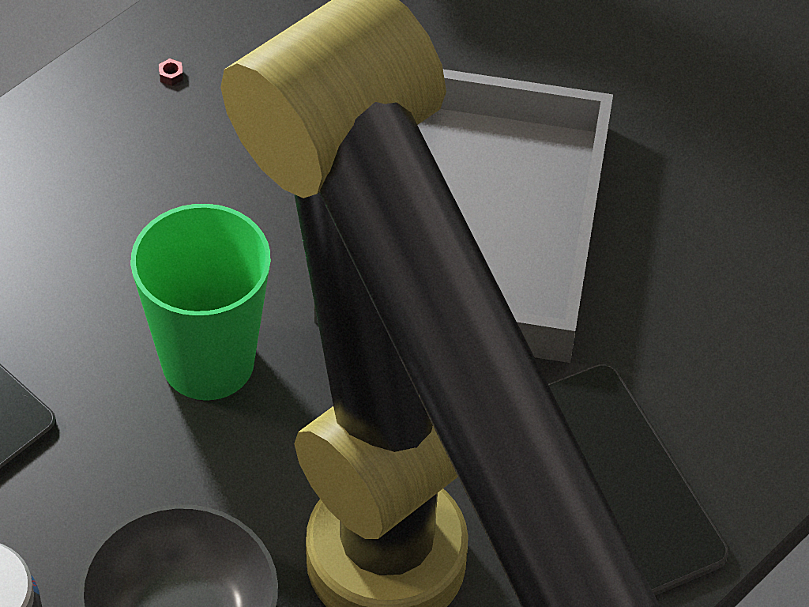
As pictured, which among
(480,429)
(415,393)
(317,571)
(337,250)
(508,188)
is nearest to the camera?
(480,429)

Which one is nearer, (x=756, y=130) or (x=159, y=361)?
(x=159, y=361)

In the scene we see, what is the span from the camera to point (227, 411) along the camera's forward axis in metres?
1.513

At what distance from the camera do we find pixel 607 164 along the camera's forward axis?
164.0 cm

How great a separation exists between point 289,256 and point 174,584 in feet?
0.851

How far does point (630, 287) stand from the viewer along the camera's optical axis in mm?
1579

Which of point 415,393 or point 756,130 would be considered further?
point 756,130

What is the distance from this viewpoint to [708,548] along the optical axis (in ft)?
4.772

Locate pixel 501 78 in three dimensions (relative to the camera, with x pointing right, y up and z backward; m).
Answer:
(0.067, 0.155, -1.635)

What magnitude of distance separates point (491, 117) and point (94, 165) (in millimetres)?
277

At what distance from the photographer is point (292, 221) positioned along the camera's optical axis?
1604 millimetres

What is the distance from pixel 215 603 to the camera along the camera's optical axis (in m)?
1.428

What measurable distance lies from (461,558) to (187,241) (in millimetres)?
265

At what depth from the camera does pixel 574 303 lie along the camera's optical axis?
5.005 feet

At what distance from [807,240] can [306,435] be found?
44.9 cm

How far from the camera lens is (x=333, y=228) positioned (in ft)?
3.873

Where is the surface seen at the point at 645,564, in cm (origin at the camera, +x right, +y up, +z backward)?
(14.7, -15.9, -144.7)
